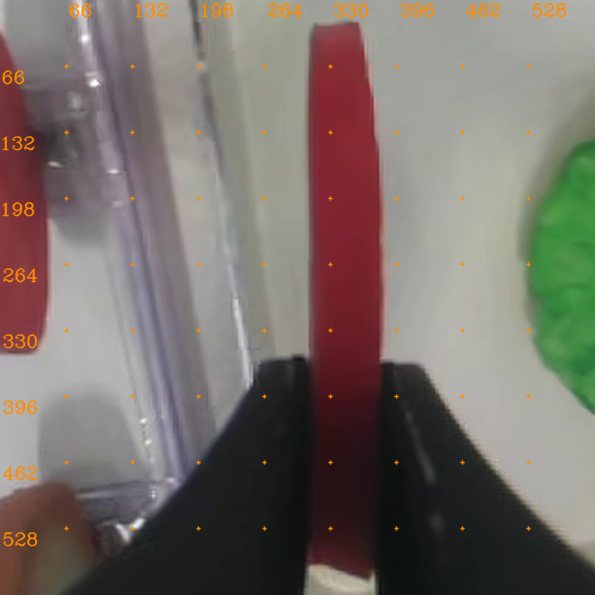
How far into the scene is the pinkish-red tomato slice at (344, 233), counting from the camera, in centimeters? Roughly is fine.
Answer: 11
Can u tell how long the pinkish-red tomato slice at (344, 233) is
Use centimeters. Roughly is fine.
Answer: 7
